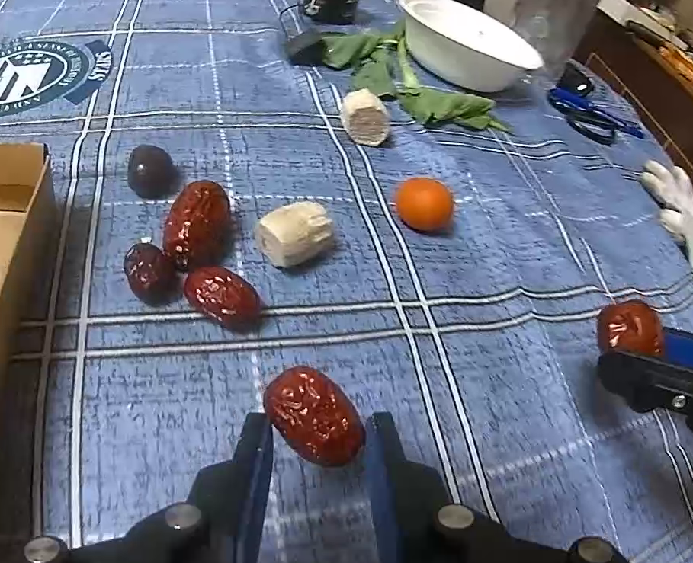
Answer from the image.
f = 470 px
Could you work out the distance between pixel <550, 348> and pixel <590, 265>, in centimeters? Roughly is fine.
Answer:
about 9 centimeters
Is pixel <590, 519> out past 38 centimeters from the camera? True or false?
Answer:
false
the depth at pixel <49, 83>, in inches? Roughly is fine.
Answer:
about 10 inches
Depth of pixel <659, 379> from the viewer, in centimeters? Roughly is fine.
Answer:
about 14 centimeters
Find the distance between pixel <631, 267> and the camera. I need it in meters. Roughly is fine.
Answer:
about 0.30 meters
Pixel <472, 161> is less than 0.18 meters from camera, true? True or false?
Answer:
false
